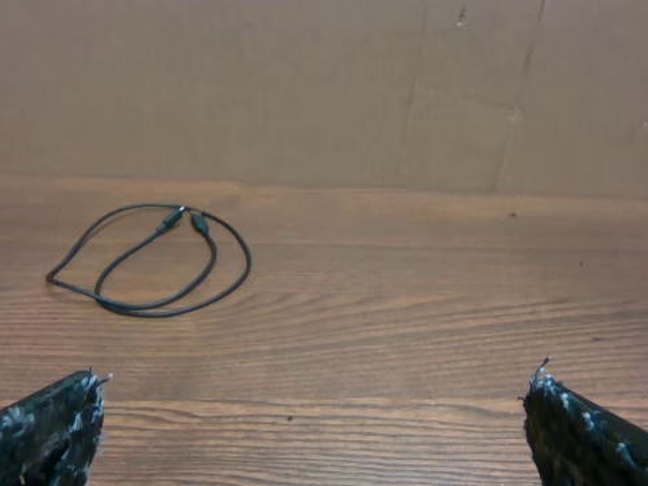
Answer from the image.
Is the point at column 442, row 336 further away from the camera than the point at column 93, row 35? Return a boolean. False
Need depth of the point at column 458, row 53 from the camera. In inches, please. 21.8 in
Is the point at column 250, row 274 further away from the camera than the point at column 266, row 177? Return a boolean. False
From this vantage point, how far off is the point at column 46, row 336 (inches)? 13.2 in
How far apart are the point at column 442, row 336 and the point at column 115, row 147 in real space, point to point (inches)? 19.0 in
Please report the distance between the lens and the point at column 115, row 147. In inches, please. 23.0 in
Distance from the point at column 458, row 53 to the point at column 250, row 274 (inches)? 15.2 in
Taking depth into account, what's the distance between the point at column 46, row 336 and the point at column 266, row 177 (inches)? 13.9 in
